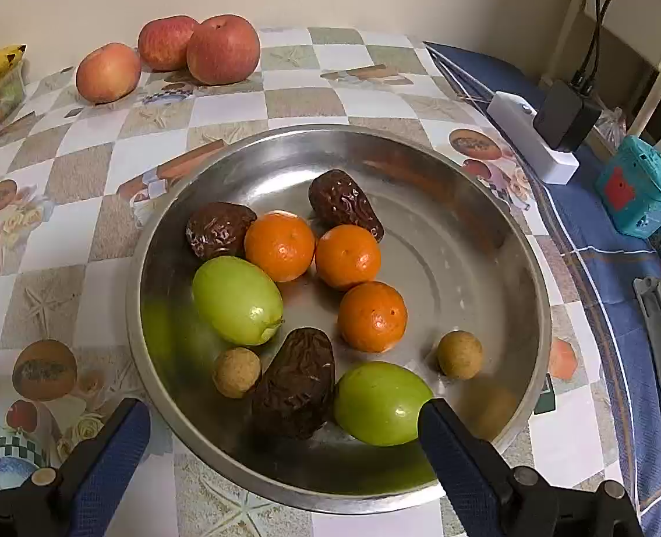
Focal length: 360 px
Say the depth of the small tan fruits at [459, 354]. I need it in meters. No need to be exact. The small tan fruits at [459, 354] sits about 0.17 m away.
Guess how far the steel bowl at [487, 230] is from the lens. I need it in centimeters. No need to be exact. That's 22 cm.
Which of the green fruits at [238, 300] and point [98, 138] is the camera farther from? It's point [98, 138].
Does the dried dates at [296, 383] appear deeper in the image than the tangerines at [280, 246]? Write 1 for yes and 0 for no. 0
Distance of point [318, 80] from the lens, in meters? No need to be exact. 0.34 m or so.
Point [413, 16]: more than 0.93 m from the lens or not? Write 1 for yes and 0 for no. 0
